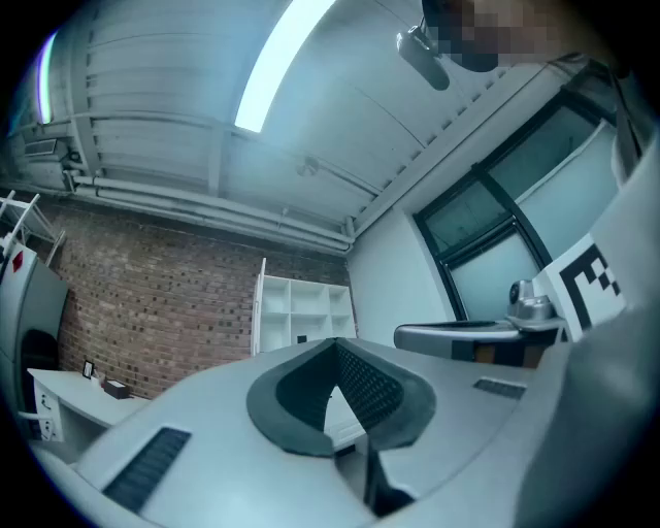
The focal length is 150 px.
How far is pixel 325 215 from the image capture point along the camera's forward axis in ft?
7.01

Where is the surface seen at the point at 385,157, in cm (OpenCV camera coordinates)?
(56.9, -114.2, 145.4)

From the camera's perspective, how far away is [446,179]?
138.0cm

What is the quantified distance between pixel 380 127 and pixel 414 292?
5.374 feet

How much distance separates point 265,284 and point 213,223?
0.91 m

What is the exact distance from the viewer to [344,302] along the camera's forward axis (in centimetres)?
175.3

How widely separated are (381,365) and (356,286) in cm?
214.0

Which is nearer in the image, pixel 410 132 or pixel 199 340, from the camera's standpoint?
pixel 199 340

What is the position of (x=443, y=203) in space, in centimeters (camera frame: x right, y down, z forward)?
(132.8, -70.3, 156.4)

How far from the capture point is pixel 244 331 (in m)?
1.28

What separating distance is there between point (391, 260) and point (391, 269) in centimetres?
10.9

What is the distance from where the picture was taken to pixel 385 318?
164.3 cm

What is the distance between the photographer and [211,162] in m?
1.05

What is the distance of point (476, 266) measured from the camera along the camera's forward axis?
1169 millimetres

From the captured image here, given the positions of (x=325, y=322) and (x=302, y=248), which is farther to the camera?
(x=302, y=248)

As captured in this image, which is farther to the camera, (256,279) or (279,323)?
(256,279)

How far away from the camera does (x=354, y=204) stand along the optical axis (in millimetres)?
2030

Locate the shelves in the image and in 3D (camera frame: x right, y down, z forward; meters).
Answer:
[305,315], at (-0.252, 0.495, 1.408)
